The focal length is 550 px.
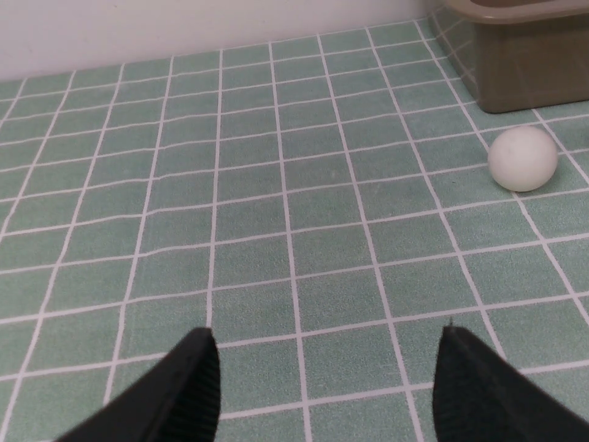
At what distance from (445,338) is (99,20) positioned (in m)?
0.520

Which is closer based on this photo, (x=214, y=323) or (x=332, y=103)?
(x=214, y=323)

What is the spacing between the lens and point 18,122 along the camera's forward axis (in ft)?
1.601

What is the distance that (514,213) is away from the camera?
1.106 feet

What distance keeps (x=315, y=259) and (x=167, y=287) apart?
0.287 feet

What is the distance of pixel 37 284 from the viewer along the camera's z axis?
13.31 inches

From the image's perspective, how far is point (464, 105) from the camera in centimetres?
43.1

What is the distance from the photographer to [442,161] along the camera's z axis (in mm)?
384

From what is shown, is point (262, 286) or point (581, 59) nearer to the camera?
point (262, 286)

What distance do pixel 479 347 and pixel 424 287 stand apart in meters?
0.204

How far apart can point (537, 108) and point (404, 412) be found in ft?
0.900

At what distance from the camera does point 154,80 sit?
520 millimetres

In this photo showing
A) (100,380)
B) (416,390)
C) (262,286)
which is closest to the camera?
(416,390)

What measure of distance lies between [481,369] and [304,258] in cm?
23.8

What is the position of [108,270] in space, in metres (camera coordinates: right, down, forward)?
(-0.113, 0.030, 0.341)

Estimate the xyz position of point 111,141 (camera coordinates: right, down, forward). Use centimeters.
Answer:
(-14.6, -6.3, 45.0)

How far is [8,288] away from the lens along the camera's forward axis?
338mm

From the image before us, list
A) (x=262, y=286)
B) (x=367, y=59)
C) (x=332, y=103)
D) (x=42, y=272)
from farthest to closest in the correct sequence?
1. (x=367, y=59)
2. (x=332, y=103)
3. (x=42, y=272)
4. (x=262, y=286)

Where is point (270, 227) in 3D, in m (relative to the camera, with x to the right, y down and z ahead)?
(-0.015, 0.004, 0.353)

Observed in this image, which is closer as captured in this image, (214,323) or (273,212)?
(214,323)

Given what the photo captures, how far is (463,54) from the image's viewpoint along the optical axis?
1.380ft

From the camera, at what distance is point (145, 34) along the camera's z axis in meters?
0.547

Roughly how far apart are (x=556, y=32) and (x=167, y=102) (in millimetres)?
310
